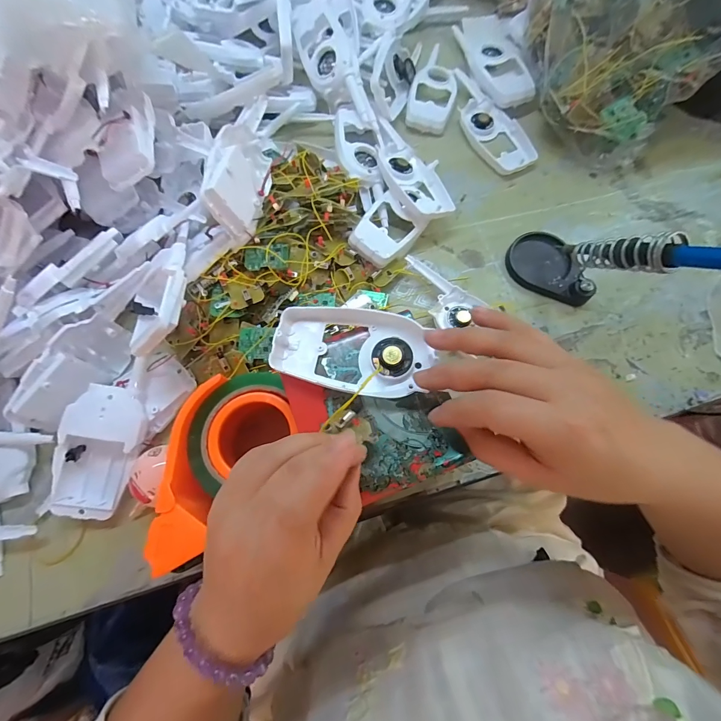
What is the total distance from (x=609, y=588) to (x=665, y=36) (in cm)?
59.7

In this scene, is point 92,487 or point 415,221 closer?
point 92,487

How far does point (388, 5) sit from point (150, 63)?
11.70 inches

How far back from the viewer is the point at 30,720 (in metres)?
0.679

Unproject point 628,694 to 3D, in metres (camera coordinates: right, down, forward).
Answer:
(0.143, 0.179, 0.189)

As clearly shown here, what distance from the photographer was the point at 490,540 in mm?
357

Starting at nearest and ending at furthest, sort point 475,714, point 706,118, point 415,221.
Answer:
point 475,714
point 415,221
point 706,118

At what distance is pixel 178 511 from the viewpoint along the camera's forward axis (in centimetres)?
24.5

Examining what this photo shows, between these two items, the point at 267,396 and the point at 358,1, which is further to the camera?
the point at 358,1

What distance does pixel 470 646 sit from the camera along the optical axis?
0.229 meters

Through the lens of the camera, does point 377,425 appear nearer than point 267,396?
Yes

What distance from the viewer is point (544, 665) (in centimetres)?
20.6

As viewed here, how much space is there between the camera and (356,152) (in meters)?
0.400

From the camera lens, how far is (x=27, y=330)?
303mm

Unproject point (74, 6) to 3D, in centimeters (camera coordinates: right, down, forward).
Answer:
(-21.5, -26.7, 26.5)

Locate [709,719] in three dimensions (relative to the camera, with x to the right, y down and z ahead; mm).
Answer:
(172, 177, 173)

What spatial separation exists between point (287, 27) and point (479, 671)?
611mm

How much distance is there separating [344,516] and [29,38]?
391 millimetres

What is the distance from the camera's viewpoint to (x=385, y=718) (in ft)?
0.671

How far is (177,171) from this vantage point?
1.277ft

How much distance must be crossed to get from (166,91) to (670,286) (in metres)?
0.572

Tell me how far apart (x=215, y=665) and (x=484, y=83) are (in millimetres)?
612

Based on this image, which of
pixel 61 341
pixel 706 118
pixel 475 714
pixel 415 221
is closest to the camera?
pixel 475 714
